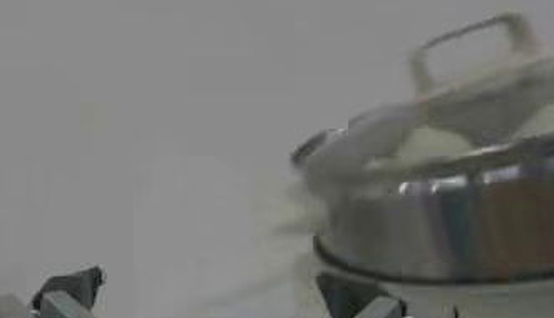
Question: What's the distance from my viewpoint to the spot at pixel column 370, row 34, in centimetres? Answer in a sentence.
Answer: Along the camera's viewing axis, the spot at pixel column 370, row 34 is 68.6 cm out.

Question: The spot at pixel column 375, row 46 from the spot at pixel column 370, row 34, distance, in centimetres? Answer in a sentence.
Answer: The spot at pixel column 370, row 34 lies at a distance from the spot at pixel column 375, row 46 of about 1.5 cm.

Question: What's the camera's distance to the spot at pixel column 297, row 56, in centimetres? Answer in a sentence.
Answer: The distance from the camera to the spot at pixel column 297, row 56 is 68.2 cm.

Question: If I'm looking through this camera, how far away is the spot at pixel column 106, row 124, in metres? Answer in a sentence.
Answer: Looking through the camera, the spot at pixel column 106, row 124 is about 0.677 m away.

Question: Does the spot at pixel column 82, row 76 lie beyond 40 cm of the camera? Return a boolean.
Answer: True

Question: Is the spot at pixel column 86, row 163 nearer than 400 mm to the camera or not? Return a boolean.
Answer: False

